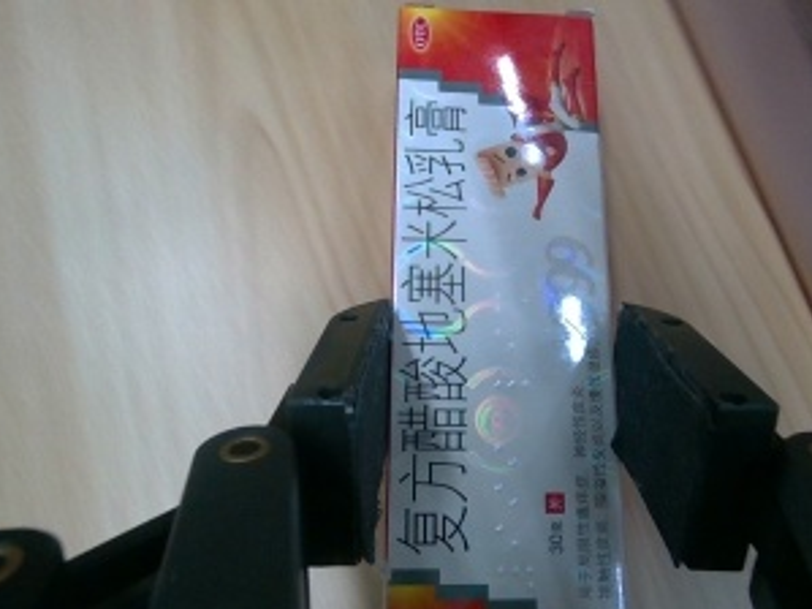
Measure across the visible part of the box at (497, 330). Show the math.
True size ≈ 3.5 cm
Endpoints: (395, 330), (609, 330)
Size in the image = 609 - 395 = 214 px
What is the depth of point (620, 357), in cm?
9.3
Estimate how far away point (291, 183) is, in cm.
13.3
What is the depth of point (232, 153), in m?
0.134
